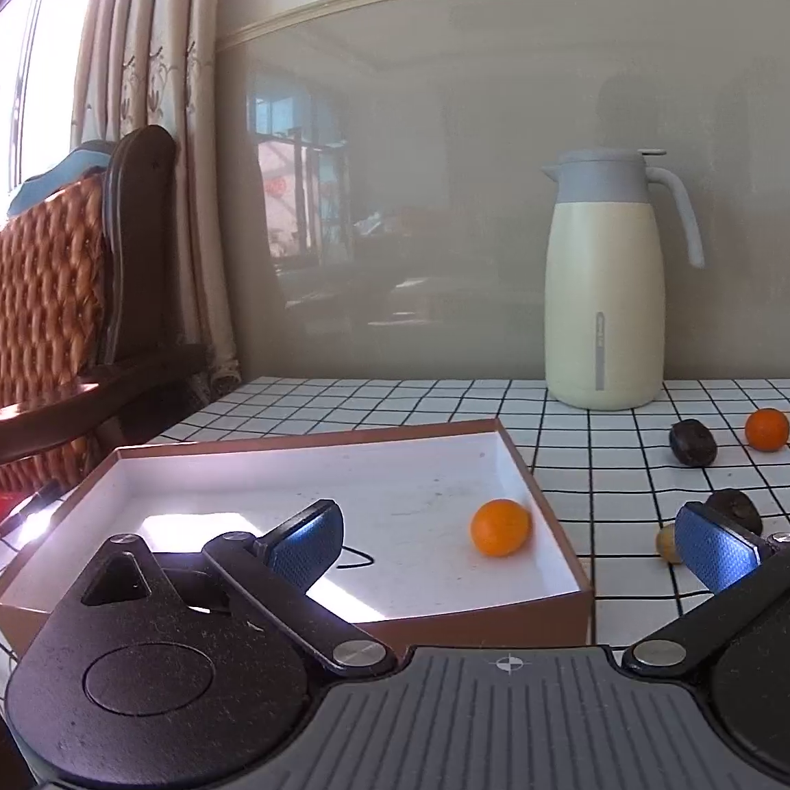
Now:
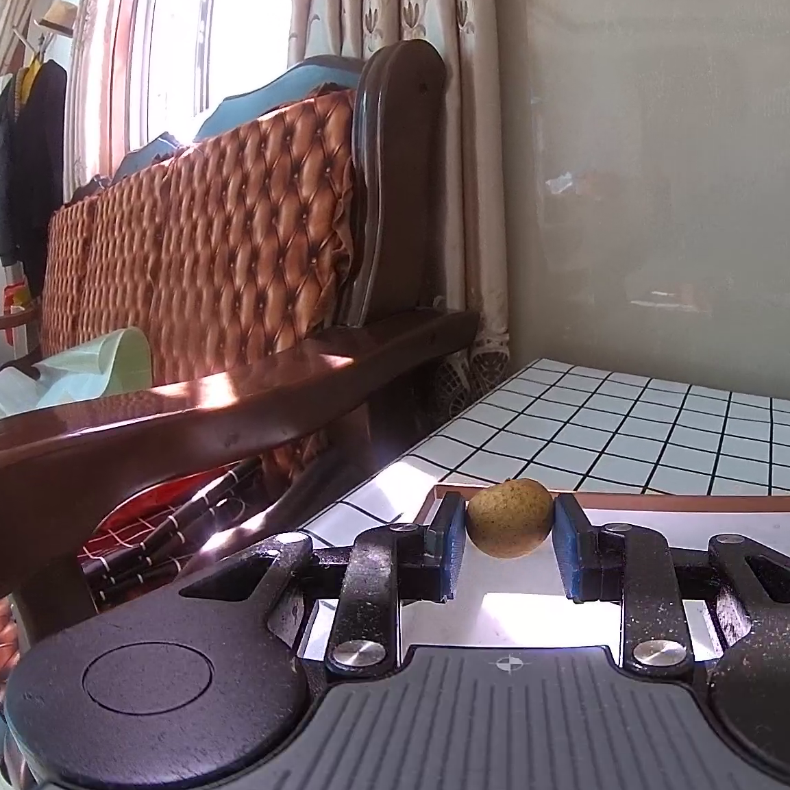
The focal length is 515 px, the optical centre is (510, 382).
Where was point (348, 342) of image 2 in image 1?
[102, 375]
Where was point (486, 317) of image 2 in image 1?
[215, 348]
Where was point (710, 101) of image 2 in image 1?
[370, 140]
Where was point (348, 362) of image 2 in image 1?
[94, 387]
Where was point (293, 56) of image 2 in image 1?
[73, 141]
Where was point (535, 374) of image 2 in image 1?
[248, 387]
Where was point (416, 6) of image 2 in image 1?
[157, 93]
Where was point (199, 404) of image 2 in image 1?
out of view
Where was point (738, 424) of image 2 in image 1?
[392, 401]
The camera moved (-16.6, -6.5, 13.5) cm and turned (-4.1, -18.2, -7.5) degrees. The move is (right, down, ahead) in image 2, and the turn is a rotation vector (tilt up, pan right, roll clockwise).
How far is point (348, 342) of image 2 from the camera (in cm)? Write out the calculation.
Match in image 1: (102, 375)
Lens distortion: too large to triangulate
Depth by eye ~ 46.6 cm
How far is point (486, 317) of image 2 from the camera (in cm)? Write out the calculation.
Match in image 1: (215, 348)
Lens distortion: too large to triangulate
Depth by eye ~ 64.3 cm
